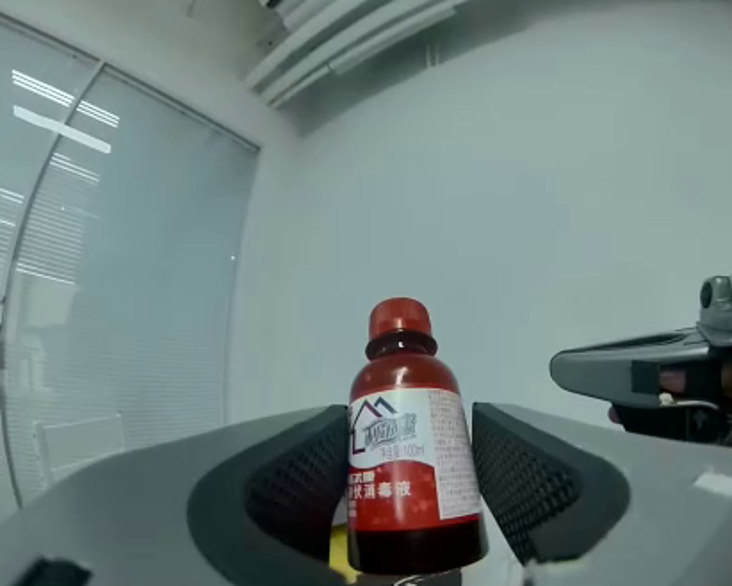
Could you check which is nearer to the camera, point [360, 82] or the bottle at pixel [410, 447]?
The bottle at pixel [410, 447]
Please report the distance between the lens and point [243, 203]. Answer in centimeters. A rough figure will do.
157 centimeters
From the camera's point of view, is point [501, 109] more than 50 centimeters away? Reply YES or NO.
YES
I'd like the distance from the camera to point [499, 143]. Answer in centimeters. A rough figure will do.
90 centimeters
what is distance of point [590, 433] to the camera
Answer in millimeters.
59 millimeters
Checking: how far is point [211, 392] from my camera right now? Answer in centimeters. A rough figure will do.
136 centimeters
